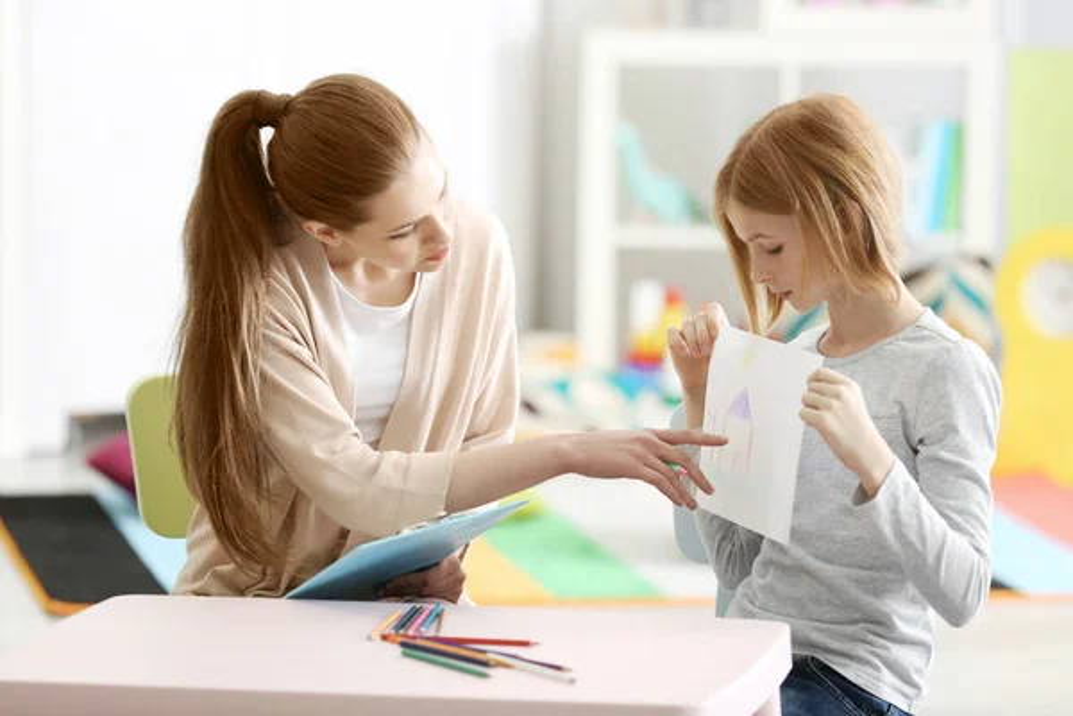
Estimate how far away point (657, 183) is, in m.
7.26
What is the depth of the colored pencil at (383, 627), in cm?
254.0
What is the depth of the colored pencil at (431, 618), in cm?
257.4
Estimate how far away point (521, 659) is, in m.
2.42
